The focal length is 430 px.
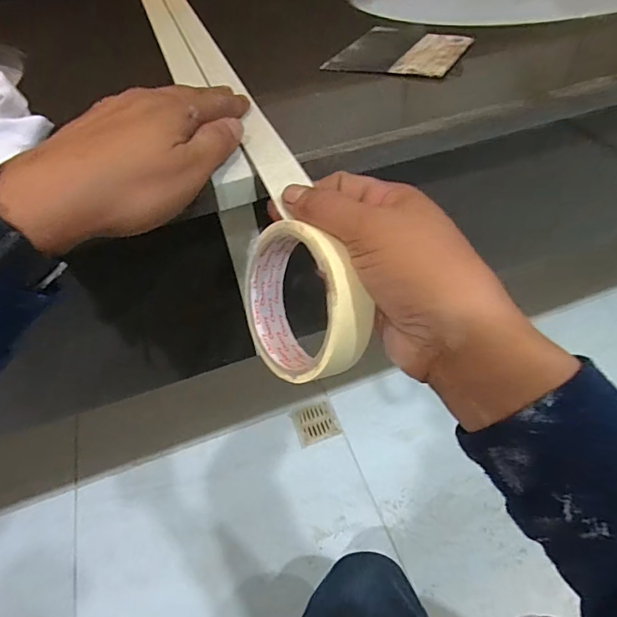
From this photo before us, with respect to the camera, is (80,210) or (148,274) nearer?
(80,210)

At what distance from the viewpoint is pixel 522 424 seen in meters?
0.178

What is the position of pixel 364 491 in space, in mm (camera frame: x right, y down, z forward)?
(121, 395, 920)

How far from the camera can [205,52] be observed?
1.328 feet

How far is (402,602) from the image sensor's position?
0.550 metres

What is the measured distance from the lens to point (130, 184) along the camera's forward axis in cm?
21.0

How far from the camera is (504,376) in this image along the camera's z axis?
0.580 ft

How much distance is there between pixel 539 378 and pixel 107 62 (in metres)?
0.960

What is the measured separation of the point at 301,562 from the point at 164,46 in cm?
87.5

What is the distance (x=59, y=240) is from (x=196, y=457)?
2.995 ft

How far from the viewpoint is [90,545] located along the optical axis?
0.890 meters

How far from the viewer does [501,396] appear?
7.13 inches

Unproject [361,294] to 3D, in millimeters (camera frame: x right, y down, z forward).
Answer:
(26, -7, 210)

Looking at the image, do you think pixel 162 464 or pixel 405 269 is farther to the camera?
pixel 162 464

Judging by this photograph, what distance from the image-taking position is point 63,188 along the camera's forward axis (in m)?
0.197

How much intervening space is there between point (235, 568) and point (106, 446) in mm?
447

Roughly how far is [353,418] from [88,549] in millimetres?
626

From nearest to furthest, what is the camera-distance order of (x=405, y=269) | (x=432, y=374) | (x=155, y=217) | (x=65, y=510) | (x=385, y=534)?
(x=405, y=269), (x=432, y=374), (x=155, y=217), (x=385, y=534), (x=65, y=510)

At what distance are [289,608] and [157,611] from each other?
25.3 cm

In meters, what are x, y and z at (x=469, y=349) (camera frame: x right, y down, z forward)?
(0.068, 0.017, 0.180)

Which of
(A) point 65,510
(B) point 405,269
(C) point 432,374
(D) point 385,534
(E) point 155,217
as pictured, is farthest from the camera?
(A) point 65,510

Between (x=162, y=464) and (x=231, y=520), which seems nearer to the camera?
(x=231, y=520)

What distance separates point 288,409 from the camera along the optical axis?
3.492 feet
